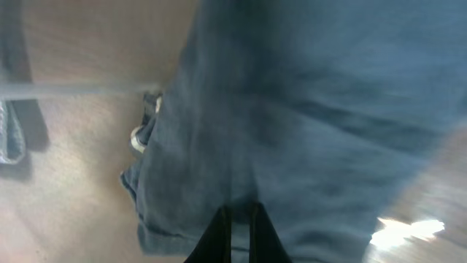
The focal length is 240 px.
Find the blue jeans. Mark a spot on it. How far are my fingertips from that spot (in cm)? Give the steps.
Where the fingertips would meet: at (230, 217), depth ≈ 9.5 cm
Blue jeans: at (328, 109), depth ≈ 12.4 cm
Forward = object depth - fingertip depth = 12.4 - 9.5 = 2.9 cm
Right of the fingertips ≈ 5.1 cm
Down from the fingertips ≈ -4.6 cm
Distance = √(forward² + right² + down²) = √(2.9² + 5.1² + (-4.6)²) = 7.5 cm
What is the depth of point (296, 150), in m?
0.128
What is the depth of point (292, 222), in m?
0.135
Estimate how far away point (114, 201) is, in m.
0.196
